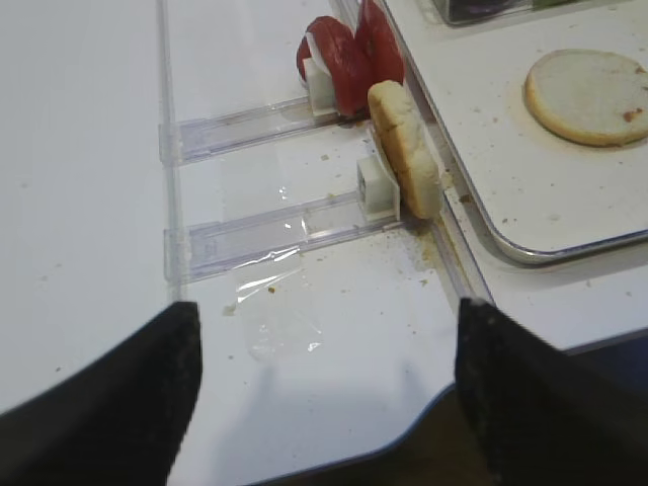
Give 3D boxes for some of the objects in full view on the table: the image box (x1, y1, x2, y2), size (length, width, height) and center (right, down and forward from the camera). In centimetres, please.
1. clear plastic slicing guide: [165, 136, 400, 282]; [15.2, 3.8, 4.5]; [-3.0, -1.8, 31.1] cm

